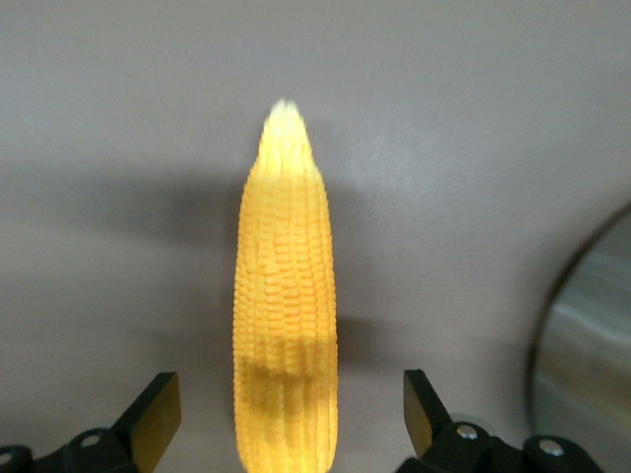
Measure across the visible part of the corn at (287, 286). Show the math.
Actual size ≈ 4.2 cm
Edges: (235, 288), (333, 286)
Apparent size = √((333 - 235)² + (288 - 286)²) = 98 px
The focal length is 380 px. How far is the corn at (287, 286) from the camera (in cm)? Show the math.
Depth = focal length × actual size / apparent size = 380 × 4.2 / 98 = 16.3 cm
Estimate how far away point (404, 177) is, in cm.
18.0
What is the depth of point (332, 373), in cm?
16.4
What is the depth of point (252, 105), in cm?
17.3
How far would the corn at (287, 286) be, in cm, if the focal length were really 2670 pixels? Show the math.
Depth = focal length × actual size / apparent size = 2670 × 4.2 / 98 = 114.4 cm
